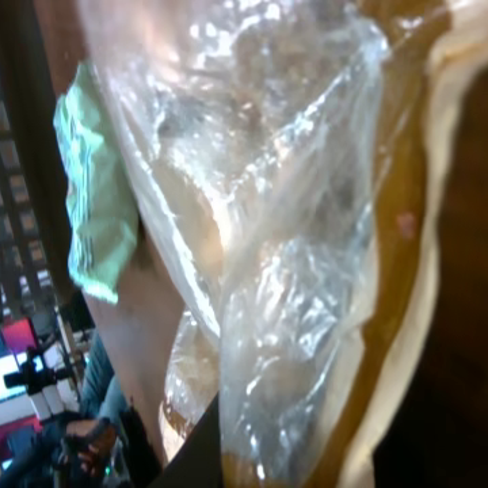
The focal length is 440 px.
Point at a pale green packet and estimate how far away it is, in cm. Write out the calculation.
Location: (100, 201)
Edges: (84, 62), (109, 301)
Apparent size = √((109 − 84)² + (301 − 62)²) = 240 px
Real size ≈ 12.5 cm
Depth = focal length × real size / apparent size = 440 × 12.5 / 240 = 22.9 cm
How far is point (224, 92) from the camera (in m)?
0.111
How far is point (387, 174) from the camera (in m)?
0.073
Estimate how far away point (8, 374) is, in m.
2.215
